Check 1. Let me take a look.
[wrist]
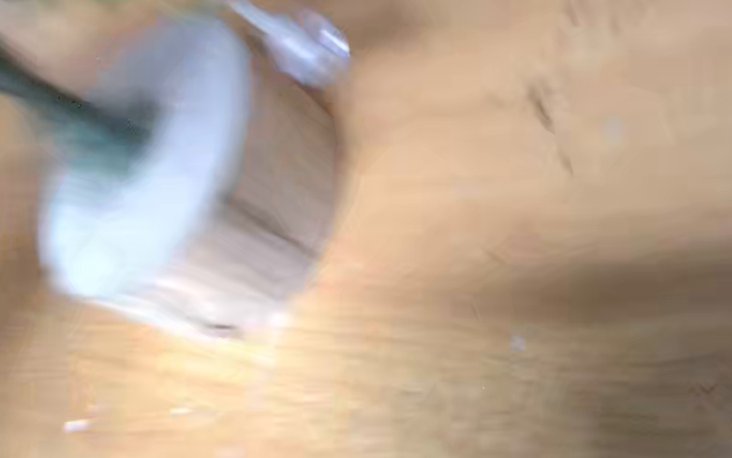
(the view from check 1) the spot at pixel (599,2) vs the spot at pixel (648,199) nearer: The spot at pixel (648,199).
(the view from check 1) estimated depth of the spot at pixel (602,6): 17.7cm.
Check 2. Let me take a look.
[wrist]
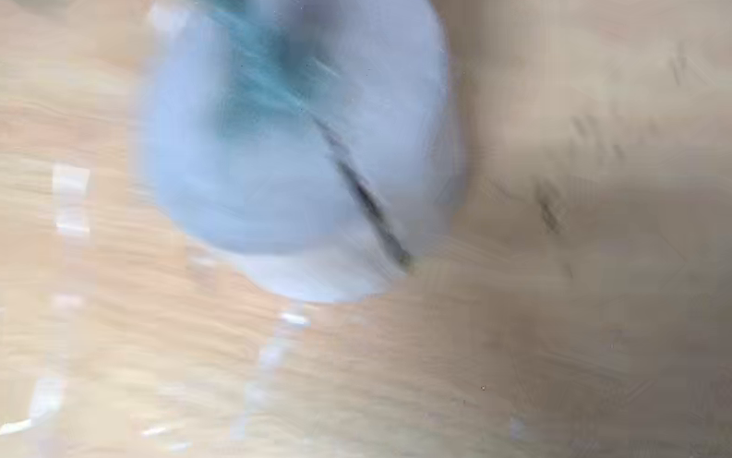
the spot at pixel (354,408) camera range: 19.1cm.
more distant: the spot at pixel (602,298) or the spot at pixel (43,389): The spot at pixel (43,389).
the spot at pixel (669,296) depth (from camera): 18.3cm.
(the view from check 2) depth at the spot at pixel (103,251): 23.0cm.
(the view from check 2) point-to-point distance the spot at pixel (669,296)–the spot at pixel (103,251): 18.8cm.
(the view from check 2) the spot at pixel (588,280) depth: 18.9cm.
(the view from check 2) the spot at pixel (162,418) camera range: 20.3cm.
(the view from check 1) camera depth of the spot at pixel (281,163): 17.2cm.
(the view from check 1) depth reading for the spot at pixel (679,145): 15.5cm.
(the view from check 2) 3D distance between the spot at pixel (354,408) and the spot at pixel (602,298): 7.6cm.
